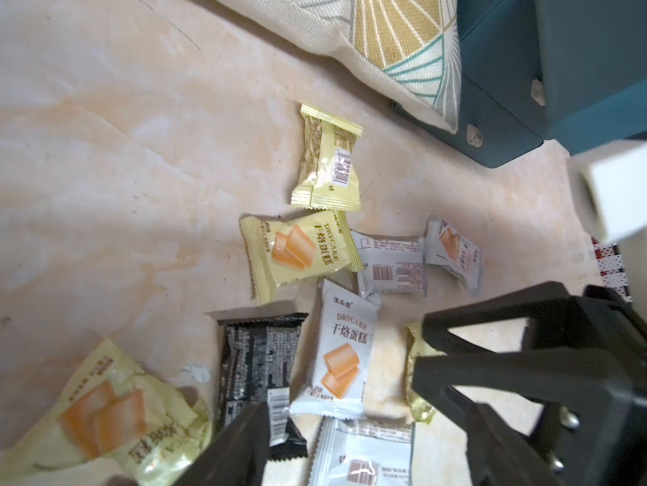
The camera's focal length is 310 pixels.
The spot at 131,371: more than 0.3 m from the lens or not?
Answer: no
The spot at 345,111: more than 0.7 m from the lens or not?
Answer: no
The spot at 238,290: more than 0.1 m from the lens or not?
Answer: yes
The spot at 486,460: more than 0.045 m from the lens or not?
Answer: yes
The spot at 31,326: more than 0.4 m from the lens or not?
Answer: no
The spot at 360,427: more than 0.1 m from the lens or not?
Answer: yes
